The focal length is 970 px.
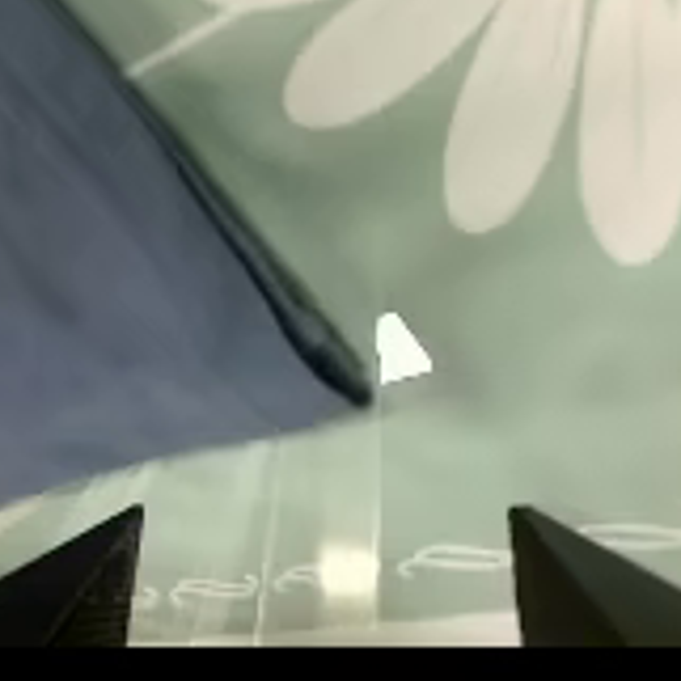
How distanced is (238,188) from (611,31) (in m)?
0.068

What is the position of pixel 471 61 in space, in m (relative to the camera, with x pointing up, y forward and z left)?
(0.041, 0.143, -0.019)

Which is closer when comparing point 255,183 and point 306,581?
point 255,183

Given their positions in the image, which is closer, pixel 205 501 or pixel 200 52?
pixel 200 52

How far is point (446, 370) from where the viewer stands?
0.187 metres

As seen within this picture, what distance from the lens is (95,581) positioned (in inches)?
6.34

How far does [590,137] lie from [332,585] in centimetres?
14.7

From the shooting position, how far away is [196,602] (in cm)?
28.0

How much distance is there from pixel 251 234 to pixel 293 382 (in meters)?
0.037

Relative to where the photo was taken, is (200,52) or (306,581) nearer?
(200,52)

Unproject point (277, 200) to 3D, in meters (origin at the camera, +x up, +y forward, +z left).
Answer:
(0.025, 0.171, 0.011)

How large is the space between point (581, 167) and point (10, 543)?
0.692ft

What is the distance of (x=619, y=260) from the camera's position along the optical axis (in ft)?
0.523

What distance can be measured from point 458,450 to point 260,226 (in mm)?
64

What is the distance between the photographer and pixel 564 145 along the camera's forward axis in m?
0.149

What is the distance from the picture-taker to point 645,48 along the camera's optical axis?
13.5 cm

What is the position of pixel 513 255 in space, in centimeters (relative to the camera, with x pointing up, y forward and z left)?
(1.4, 16.5, -2.9)

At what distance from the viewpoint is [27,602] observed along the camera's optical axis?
0.143 meters

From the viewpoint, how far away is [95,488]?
0.826 ft

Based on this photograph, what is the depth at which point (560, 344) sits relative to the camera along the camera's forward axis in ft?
0.575
